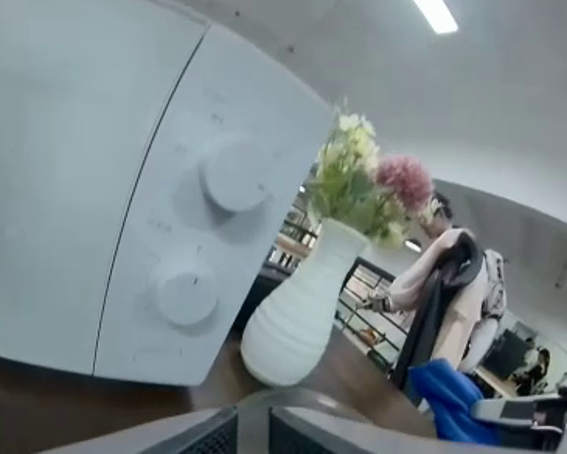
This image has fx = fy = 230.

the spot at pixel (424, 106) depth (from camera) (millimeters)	2920
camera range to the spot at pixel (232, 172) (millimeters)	125
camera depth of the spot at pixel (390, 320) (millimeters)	2653
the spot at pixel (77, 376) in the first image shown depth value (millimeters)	120
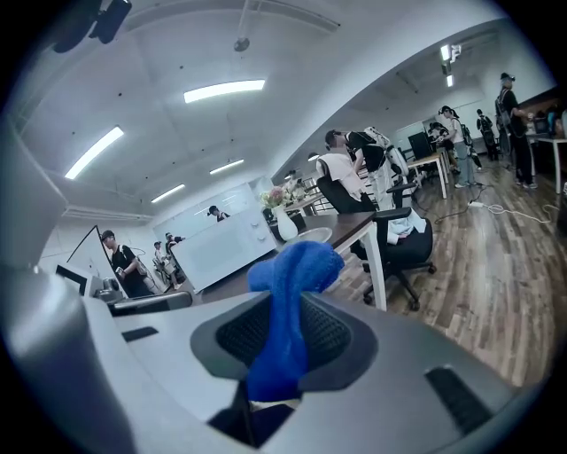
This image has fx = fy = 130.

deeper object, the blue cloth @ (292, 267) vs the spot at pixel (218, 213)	spot at pixel (218, 213)
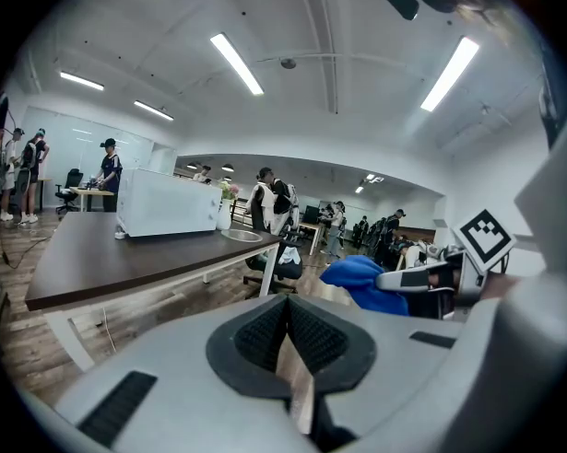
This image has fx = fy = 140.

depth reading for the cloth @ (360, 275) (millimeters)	182
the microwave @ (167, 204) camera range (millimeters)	478
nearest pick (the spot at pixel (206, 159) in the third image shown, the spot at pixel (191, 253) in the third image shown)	spot at pixel (191, 253) in the third image shown
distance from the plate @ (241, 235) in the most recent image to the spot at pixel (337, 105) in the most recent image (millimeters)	3511
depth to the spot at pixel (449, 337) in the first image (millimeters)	569
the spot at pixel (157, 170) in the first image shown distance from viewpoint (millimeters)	119
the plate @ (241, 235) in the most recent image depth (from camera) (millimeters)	867
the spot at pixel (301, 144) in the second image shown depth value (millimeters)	3424
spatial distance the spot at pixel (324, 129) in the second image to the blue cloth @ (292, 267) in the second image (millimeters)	3796
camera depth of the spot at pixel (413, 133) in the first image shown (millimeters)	3015
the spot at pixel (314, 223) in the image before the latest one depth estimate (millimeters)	895
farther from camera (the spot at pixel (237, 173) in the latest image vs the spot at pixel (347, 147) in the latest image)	spot at pixel (237, 173) in the latest image
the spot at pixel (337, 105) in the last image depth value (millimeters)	2400
